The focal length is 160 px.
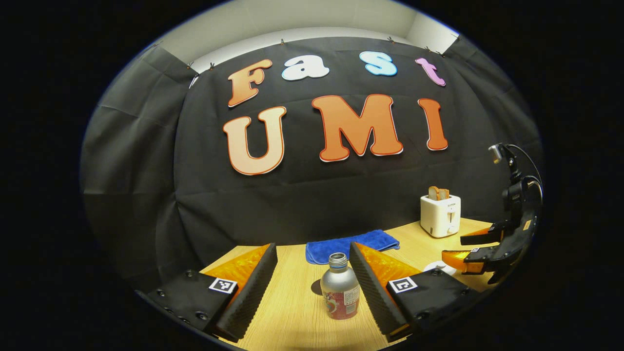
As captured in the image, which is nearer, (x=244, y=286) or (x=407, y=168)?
(x=244, y=286)

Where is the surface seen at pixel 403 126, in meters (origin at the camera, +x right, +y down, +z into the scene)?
(0.307, -0.199, 0.429)

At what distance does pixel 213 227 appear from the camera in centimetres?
47.4

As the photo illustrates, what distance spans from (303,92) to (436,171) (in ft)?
1.889

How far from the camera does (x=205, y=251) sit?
1.565ft

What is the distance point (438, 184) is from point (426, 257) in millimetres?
347

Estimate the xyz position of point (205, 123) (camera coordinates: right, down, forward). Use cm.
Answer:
(-41.0, -24.3, 46.4)

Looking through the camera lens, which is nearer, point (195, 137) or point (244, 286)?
point (244, 286)

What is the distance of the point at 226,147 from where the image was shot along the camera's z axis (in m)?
0.455

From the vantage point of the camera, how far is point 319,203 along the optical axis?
455mm

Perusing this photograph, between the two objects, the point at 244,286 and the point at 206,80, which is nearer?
the point at 244,286

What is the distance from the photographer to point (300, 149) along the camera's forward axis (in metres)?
0.433

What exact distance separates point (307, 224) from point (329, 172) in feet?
0.638

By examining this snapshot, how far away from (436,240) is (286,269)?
448 millimetres

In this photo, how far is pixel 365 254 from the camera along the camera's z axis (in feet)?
0.370

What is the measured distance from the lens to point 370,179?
445 mm

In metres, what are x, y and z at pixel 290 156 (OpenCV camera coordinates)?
(-0.061, -0.072, 0.436)

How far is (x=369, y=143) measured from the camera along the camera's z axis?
42.9 cm

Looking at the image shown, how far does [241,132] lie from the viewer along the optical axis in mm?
441

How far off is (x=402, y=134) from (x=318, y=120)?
11.06 inches

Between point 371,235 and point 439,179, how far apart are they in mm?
374
